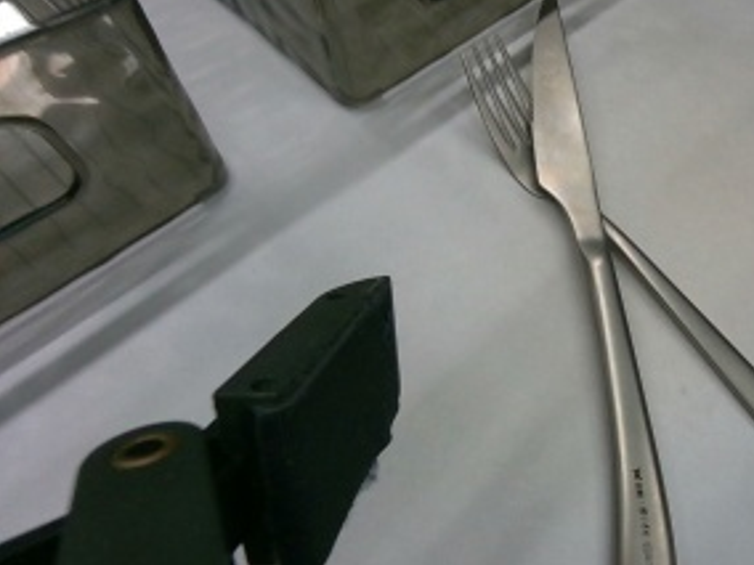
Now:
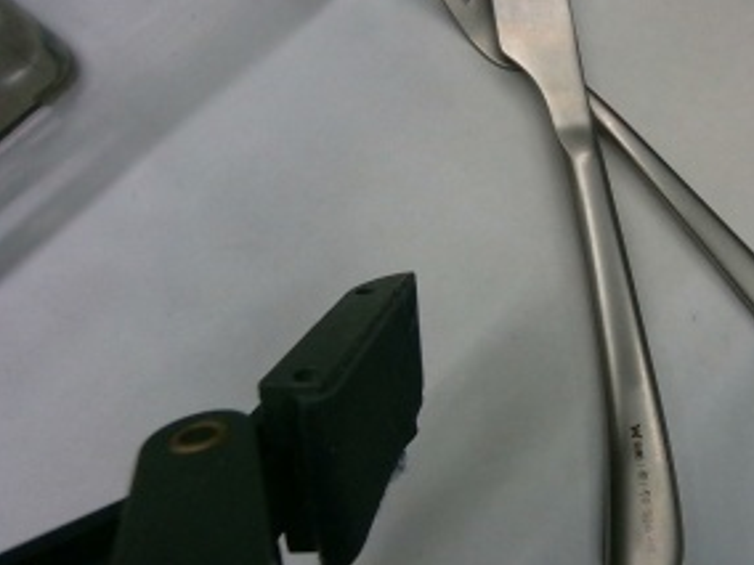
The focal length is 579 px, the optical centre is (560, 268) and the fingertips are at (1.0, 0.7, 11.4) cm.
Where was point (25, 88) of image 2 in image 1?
[193, 189]
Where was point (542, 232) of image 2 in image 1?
[565, 317]
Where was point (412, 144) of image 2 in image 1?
[468, 247]
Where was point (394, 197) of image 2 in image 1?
[451, 284]
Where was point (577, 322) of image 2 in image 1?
[590, 387]
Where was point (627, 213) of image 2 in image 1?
[632, 308]
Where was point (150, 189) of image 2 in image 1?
[266, 266]
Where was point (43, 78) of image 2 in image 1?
[203, 183]
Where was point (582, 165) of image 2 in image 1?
[597, 267]
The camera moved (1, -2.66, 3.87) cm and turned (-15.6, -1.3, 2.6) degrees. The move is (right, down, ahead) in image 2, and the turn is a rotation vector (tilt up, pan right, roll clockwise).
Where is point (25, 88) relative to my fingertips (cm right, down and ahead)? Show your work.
Match in image 1: (193, 189)
Lens distortion: small
With the camera's turn undone = (193, 189) rotated by (15.6, 1.3, -2.6) degrees = (178, 39)
Shift in x = 178 - 25 = 153 px
Pixels from centre = 178 - 560 = -382 px
Depth = (focal length · move right - pixels from centre · move ahead) / shift = (579 · 1 - (-382) · 3.87) / 153 = (579 - (-1478.34)) / 153 = 2057.34 / 153 = 13.4 cm
Right of the camera = (x - centre x) · depth / focal length = (25 - 560) · 13.4 / 579 = -12.4 cm
Down from the camera = (y - centre y) · depth / focal length = (88 - 268) · 13.4 / 579 = -4.2 cm
Offset = (right, down, depth) - fingertips = (-12.4, -4.2, 13.4) - (1.0, 0.7, 11.4) = (-13.4, -4.9, 2.0) cm
Between the fingers? no
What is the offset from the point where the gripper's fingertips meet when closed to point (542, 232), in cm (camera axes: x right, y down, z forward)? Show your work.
Match in image 1: (565, 317)
Lens distortion: small
With the camera's turn undone = (565, 317) rotated by (15.6, 1.3, -2.6) degrees = (577, 157)
Shift in y = 157 - 232 = -75 px
Pixels from centre = 157 - 268 = -111 px
Depth = (focal length · move down - pixels from centre · move ahead) / shift = (579 · (-2.66) - (-111) · 3.87) / (-75) = (-1540.14 - (-429.57)) / (-75) = -1110.57 / (-75) = 14.8 cm
Right of the camera = (x - centre x) · depth / focal length = (542 - 560) · 14.8 / 579 = -0.5 cm
Down from the camera = (y - centre y) · depth / focal length = (232 - 268) · 14.8 / 579 = -0.9 cm
Offset = (right, down, depth) - fingertips = (-0.5, -0.9, 14.8) - (1.0, 0.7, 11.4) = (-1.5, -1.6, 3.4) cm
Between the fingers? no
